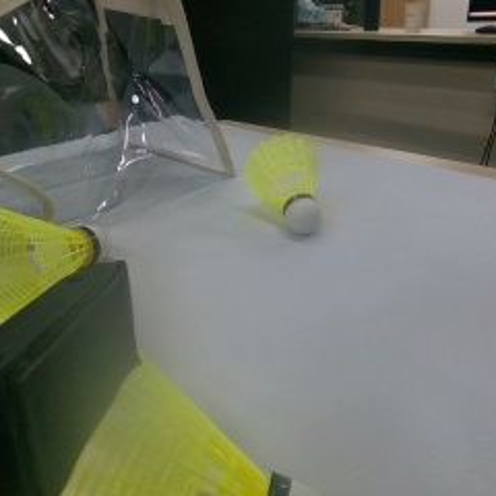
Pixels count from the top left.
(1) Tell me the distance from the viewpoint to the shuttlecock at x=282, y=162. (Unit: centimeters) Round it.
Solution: 35 centimeters.
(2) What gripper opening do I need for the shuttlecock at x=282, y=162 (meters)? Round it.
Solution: 0.05 meters.
